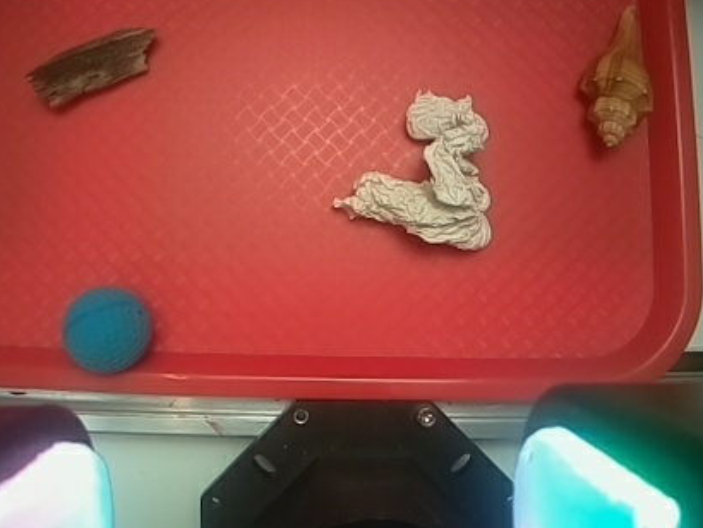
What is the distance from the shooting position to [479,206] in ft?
0.881

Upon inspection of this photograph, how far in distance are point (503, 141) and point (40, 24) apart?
9.88 inches

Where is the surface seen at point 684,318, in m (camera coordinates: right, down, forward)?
(0.165, 0.027, 0.289)

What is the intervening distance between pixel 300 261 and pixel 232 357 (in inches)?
2.28

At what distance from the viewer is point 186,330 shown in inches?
10.87

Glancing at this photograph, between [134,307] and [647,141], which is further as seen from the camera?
[647,141]

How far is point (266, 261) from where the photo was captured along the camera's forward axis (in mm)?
280

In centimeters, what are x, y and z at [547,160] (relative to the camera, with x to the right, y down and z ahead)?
(10.0, -5.3, 29.4)

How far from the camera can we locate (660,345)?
289 millimetres

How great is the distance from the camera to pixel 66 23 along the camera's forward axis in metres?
0.276

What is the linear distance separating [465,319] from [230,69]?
174 millimetres

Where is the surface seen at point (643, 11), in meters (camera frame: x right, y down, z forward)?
(0.156, -0.133, 0.297)

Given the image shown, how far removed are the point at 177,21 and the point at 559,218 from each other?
0.727ft

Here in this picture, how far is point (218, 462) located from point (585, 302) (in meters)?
0.200

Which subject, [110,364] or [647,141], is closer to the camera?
[110,364]

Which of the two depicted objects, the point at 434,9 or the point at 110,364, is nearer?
the point at 110,364

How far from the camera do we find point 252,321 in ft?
0.916

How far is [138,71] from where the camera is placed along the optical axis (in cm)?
27.4

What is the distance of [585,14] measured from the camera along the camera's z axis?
11.70 inches

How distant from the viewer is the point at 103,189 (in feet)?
0.901

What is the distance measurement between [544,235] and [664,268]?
0.064 metres
